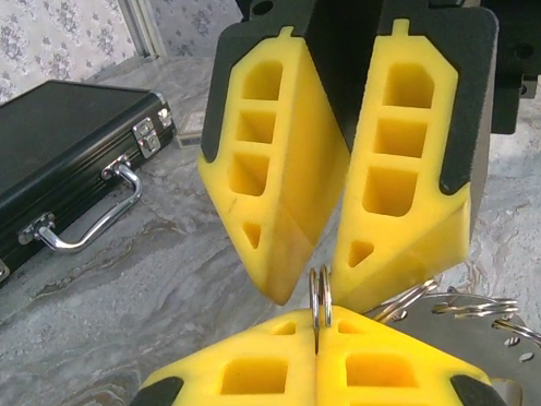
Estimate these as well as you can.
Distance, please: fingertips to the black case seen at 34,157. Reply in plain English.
The gap between the jaw tips and the black case seen at 34,157 is about 16 inches.
